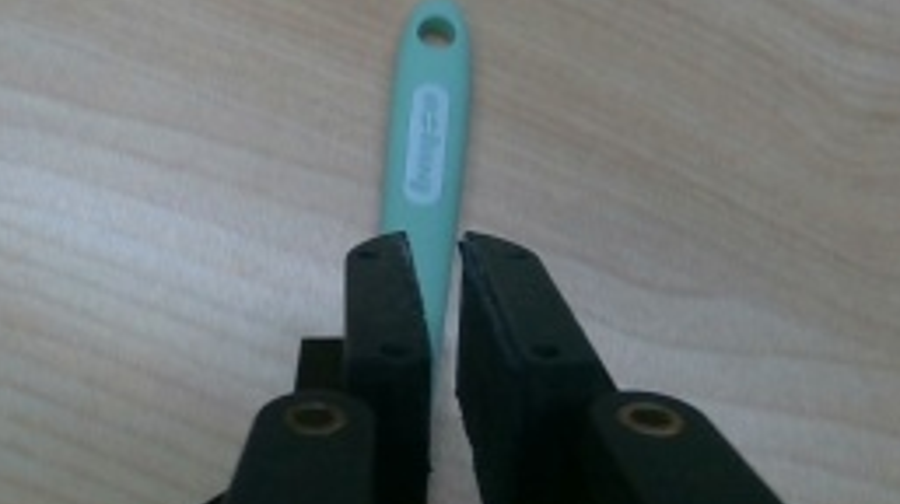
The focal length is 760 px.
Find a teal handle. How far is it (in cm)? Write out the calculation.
Pixel: (418, 187)
Endpoints: (388, 168), (461, 175)
Size in the image = √((461 - 388)² + (175 - 168)²) = 73 px
Physical size ≈ 1.4 cm
Distance = focal length × physical size / size in the image = 760 × 1.4 / 73 = 14.6 cm
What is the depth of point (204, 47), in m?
0.157
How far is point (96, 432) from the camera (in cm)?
13.7
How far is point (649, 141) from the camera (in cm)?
15.3
